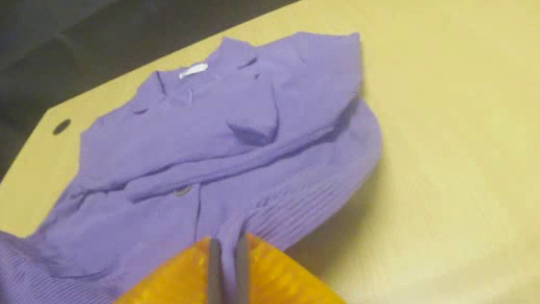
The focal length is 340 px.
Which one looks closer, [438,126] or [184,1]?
[438,126]

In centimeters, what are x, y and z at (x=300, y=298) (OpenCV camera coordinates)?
(1.1, 5.6, 10.3)

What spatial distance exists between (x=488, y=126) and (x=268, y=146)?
22.7 centimetres

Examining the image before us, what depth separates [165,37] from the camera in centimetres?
63.9

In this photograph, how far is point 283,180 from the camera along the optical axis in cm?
32.2

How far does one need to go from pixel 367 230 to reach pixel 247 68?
332 mm

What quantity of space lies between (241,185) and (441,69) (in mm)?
275

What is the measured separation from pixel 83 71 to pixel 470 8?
0.810 m

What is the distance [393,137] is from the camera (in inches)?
12.59

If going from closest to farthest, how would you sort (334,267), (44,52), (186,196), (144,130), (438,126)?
(334,267) → (438,126) → (186,196) → (144,130) → (44,52)

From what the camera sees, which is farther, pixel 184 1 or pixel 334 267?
pixel 184 1

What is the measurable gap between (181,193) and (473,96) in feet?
1.098

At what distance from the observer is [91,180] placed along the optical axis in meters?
0.400

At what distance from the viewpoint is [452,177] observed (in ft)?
0.863

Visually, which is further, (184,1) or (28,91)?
(28,91)

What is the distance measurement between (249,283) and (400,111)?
0.943ft

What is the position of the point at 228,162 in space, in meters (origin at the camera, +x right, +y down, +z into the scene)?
(-0.044, 0.013, 0.353)

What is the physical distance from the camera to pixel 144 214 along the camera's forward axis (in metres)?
0.346

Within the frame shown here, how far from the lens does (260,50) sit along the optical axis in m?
0.504

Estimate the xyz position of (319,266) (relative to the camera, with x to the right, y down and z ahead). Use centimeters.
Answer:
(4.1, 10.7, 25.6)

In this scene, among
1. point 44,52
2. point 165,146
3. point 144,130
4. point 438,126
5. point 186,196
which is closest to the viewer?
point 438,126

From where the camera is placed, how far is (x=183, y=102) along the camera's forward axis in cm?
47.6

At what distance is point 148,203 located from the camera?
0.353m
